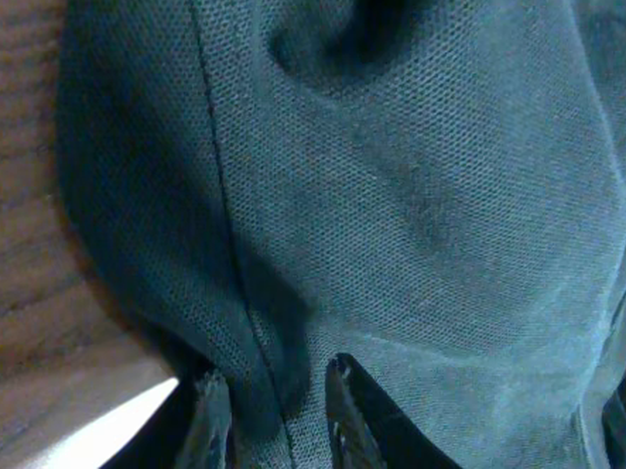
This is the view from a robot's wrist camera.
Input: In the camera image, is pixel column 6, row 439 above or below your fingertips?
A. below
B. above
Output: A. below
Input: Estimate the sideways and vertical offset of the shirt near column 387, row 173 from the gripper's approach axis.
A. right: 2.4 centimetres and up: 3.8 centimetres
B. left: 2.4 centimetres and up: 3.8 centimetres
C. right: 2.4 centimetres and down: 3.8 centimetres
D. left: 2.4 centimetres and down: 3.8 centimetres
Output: A. right: 2.4 centimetres and up: 3.8 centimetres
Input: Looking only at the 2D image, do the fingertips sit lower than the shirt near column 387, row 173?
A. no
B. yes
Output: B. yes
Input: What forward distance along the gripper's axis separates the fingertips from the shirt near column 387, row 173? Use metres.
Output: 0.019 metres
